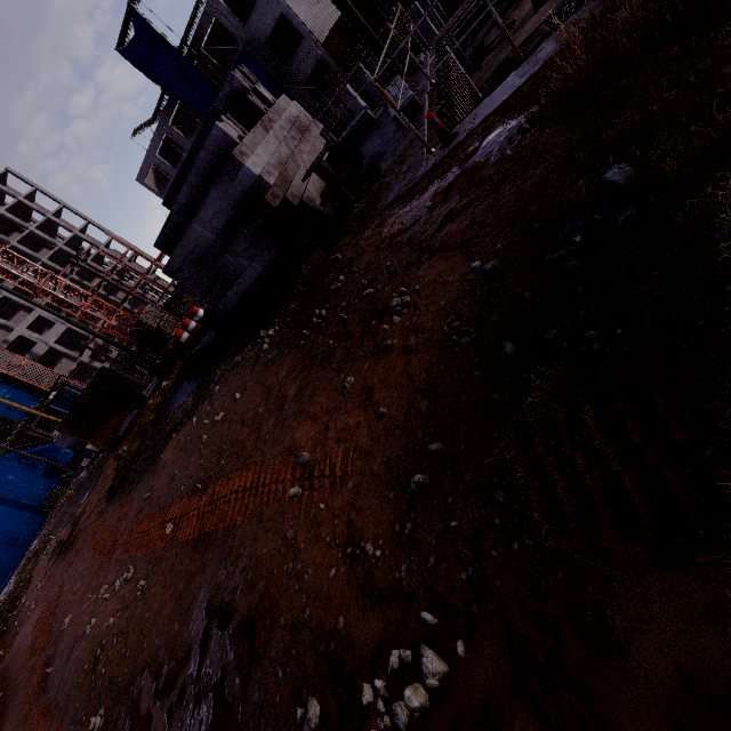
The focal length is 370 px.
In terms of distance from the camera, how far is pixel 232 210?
789cm

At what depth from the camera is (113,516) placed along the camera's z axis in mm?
10312

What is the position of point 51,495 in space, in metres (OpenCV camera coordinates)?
(-38.01, 15.72, 44.31)

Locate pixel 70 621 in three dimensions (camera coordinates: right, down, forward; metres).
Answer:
(-5.55, 4.82, 6.87)

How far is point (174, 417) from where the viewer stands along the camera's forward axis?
444 inches

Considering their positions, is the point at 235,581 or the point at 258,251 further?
the point at 258,251

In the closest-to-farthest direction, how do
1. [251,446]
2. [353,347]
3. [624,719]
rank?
[624,719] → [353,347] → [251,446]

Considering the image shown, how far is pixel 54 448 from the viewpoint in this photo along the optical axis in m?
46.1

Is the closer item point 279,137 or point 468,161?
point 468,161

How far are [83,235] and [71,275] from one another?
28.8ft

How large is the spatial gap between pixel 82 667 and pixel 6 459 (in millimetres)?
54572

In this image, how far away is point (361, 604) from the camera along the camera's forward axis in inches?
89.3

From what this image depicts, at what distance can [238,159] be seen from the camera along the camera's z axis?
7.07 metres

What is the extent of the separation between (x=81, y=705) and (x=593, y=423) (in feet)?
21.7

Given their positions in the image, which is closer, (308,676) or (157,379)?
(308,676)

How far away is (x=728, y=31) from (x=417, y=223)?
2891mm

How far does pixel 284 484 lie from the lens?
3633 mm

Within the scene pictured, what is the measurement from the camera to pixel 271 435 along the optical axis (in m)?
4.60

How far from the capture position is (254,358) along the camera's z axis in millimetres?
7234

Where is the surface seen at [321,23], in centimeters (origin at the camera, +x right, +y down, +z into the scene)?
(-392, -3048, 3256)

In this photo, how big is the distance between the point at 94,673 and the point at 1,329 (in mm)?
68808

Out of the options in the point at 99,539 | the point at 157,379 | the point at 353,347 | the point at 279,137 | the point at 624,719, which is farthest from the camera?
the point at 157,379

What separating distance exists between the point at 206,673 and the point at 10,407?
59660 mm
